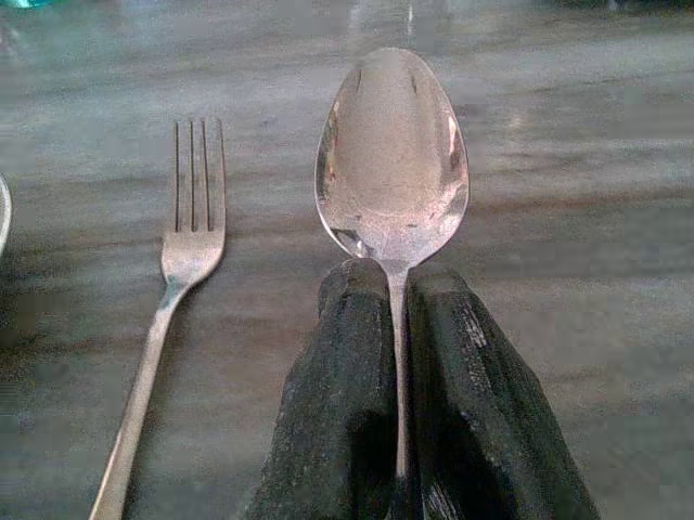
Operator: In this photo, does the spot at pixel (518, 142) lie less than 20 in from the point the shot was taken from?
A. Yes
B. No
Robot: A.
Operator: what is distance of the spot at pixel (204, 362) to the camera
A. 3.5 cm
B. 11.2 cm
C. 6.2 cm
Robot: B.
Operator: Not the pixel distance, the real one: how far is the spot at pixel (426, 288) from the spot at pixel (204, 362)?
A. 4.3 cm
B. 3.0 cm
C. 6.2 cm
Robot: C.
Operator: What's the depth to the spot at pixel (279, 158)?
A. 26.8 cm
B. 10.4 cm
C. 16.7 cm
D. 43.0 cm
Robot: C.
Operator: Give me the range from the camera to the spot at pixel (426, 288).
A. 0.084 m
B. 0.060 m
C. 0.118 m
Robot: A.
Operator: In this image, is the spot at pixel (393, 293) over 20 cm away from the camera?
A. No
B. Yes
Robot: A.
